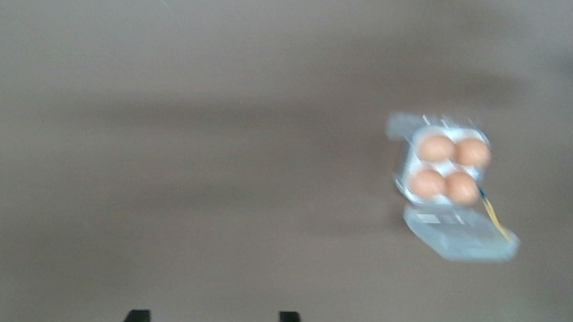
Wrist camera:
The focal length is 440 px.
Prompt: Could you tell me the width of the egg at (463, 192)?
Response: I'd say 39 millimetres.

